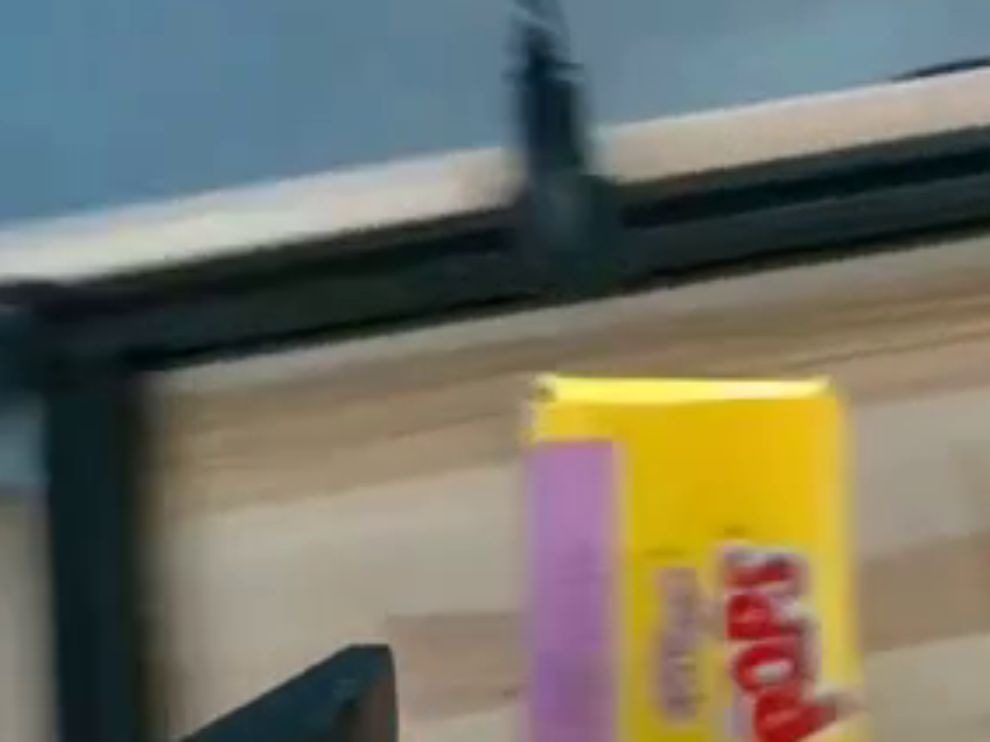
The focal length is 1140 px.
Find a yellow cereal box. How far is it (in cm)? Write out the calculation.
Location: (694, 652)
Edge pixels: (529, 665), (858, 665)
Size in pixels = 858 - 529 = 329 px
True size: about 3.9 cm
Depth = focal length * true size / size in pixels = 1140 * 3.9 / 329 = 13.5 cm
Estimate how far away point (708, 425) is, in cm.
14.3
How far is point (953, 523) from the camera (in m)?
0.262
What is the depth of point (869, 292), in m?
0.276
